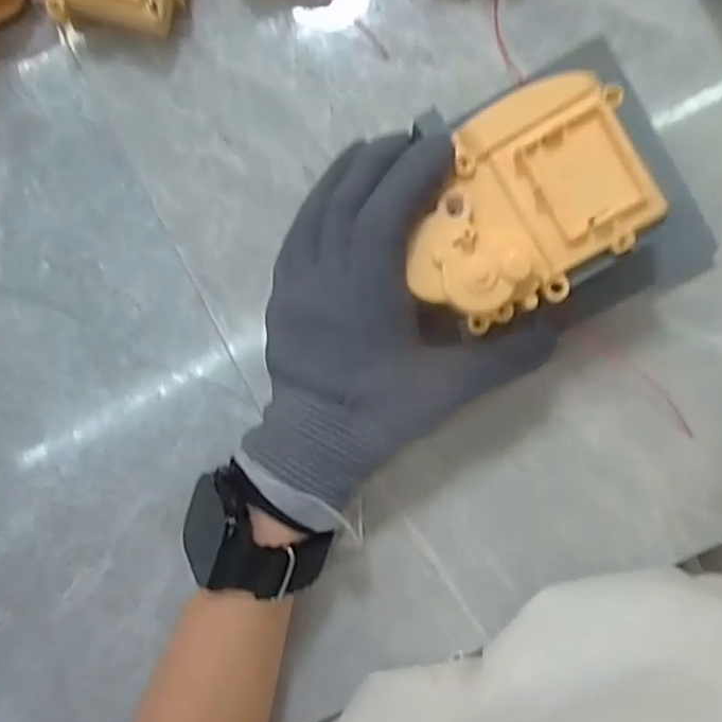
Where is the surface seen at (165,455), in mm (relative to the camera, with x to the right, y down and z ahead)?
(-101, 49, 332)

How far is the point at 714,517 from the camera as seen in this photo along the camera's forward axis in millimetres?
322

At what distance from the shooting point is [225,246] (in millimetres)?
325

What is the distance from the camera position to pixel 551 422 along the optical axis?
32.2cm

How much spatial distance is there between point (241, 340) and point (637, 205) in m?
0.181

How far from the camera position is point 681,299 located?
1.040 feet

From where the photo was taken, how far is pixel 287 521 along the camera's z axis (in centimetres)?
27.7

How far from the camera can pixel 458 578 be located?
0.327 metres

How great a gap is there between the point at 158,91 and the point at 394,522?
242 millimetres

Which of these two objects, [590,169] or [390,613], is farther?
[390,613]

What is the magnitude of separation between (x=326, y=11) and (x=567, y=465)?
0.244 m

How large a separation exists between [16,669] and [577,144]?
1.213 ft

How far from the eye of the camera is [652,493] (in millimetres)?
321

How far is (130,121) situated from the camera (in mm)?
326

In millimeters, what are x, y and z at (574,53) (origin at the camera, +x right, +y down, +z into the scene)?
(94, -137, 311)

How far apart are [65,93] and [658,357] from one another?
31.6 cm

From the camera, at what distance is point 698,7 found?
31.6cm

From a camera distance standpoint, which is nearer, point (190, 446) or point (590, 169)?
point (590, 169)

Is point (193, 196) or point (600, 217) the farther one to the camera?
point (193, 196)

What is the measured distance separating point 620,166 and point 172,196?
201 millimetres

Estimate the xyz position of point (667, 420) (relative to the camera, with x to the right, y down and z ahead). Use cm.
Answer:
(13.9, 2.8, 31.9)
